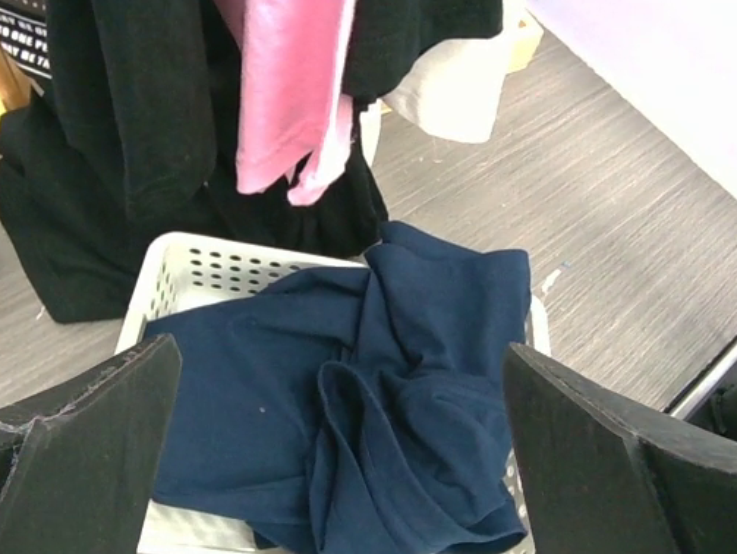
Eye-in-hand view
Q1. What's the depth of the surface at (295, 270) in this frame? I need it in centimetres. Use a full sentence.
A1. The surface at (295, 270) sits 42.9 centimetres from the camera.

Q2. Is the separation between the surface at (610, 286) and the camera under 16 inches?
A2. No

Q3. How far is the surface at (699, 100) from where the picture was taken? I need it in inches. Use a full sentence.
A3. The depth of the surface at (699, 100) is 28.2 inches.

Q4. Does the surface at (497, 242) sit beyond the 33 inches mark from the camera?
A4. No

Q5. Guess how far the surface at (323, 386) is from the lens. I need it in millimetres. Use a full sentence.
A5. The camera is separated from the surface at (323, 386) by 361 millimetres.

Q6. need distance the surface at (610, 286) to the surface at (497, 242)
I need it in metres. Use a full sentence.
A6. distance from the surface at (610, 286) to the surface at (497, 242) is roughly 0.120 metres

